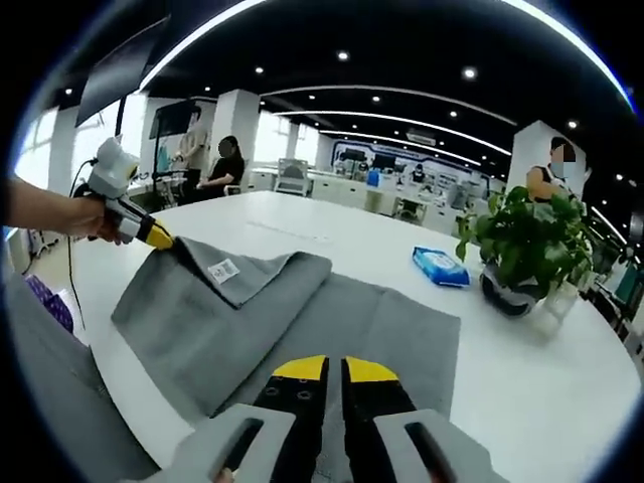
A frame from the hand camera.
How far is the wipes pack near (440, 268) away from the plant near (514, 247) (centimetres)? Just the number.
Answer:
19.1
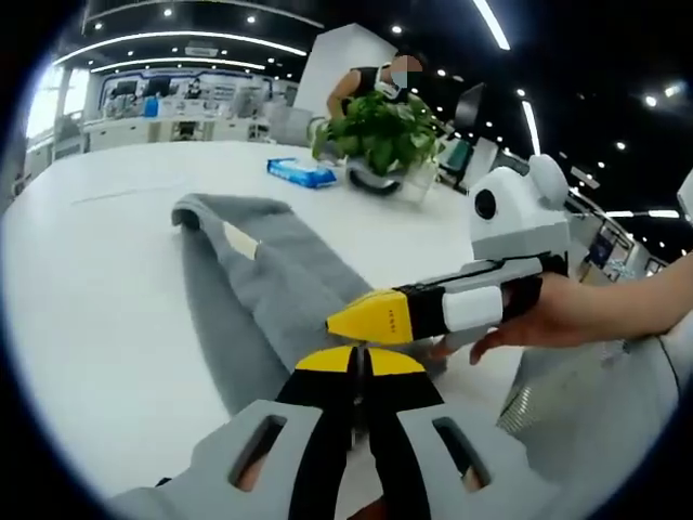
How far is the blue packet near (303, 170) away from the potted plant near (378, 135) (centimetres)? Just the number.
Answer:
20.5
